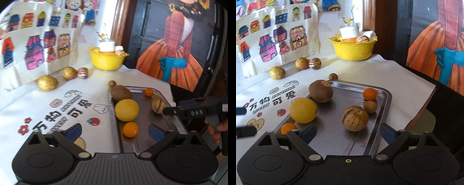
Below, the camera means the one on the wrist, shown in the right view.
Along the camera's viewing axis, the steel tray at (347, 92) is 12.2 in out.
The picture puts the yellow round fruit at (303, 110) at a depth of 8.0 in.
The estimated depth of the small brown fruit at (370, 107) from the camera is 9.1 in.
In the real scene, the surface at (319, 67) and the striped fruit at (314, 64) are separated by 1.2 in, point to point.
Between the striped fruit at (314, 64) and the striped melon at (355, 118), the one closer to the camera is the striped melon.
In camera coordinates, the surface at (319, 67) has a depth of 17.3 in.
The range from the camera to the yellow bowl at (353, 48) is 16.5 in.
